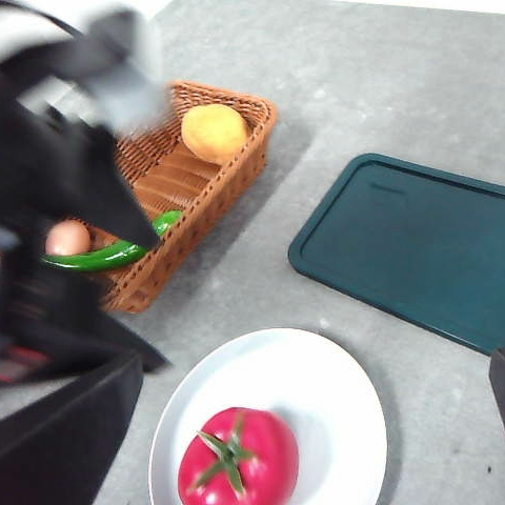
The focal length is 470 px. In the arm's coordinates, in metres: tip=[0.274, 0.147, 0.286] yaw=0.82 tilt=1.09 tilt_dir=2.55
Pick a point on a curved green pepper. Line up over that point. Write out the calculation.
Curved green pepper: pixel (113, 254)
Spot straight below the gripper: below the image
Gap right in the image ~ -0.270 m
Gap up in the image ~ 0.250 m
Image right, in the arm's axes = (cos(yaw), sin(yaw)) = (cos(0.82), sin(0.82)) = (0.682, 0.731)
Image up, in the arm's axes = (-sin(yaw), cos(yaw)) = (-0.731, 0.682)
Move = gap right * image right + gap up * image up = -0.270 * (0.682, 0.731) + 0.250 * (-0.731, 0.682) = (-0.367, -0.027) m
Goal = tip + move = (0.274, 0.147) + (-0.367, -0.027) = (-0.093, 0.120) m
Length of the move = sqrt((-0.367)**2 + (-0.027)**2) = 0.368 m
Lined up already (within 0.02 m)? 0.368 >= 0.02, so no
